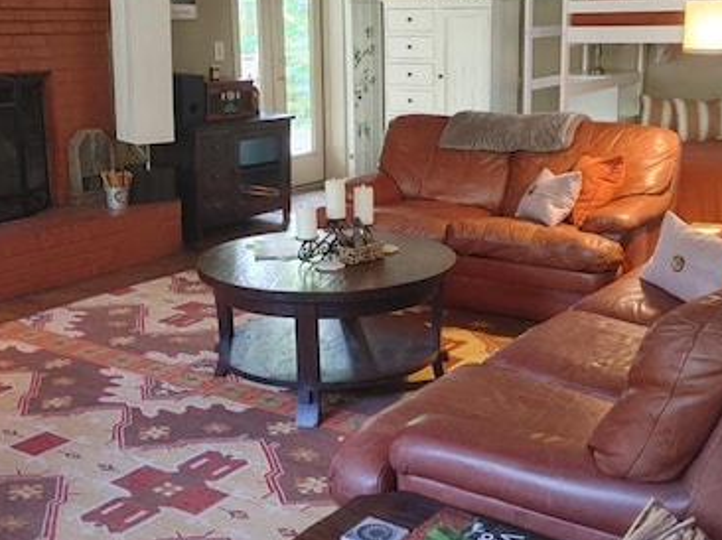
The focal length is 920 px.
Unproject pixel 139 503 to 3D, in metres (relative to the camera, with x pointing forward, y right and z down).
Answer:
(2.63, -0.63, 0.66)

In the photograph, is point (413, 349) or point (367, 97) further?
point (367, 97)

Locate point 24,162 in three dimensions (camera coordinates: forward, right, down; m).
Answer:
(4.92, -1.81, -0.58)

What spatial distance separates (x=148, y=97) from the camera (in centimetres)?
518

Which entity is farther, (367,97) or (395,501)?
(367,97)

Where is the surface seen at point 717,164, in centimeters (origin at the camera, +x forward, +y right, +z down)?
(510, 199, -59)

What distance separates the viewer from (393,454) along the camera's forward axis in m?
1.90

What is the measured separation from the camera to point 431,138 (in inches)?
191

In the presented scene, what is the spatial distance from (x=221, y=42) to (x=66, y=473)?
13.3 ft

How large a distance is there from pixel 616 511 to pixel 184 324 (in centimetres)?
281

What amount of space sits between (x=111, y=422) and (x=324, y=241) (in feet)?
3.19

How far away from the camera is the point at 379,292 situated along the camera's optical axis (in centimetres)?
301

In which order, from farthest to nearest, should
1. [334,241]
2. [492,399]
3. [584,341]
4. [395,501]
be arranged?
1. [334,241]
2. [584,341]
3. [492,399]
4. [395,501]

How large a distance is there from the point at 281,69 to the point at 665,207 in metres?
3.73

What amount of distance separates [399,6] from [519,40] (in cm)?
96

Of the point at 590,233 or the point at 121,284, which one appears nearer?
the point at 590,233

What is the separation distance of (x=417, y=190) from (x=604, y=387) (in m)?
2.52

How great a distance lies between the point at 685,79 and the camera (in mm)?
6228

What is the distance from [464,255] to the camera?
161 inches

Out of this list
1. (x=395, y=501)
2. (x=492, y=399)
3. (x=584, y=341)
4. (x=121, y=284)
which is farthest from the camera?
(x=121, y=284)

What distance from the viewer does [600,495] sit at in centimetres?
162

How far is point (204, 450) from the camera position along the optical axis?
9.63 ft

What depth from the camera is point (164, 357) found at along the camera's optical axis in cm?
372
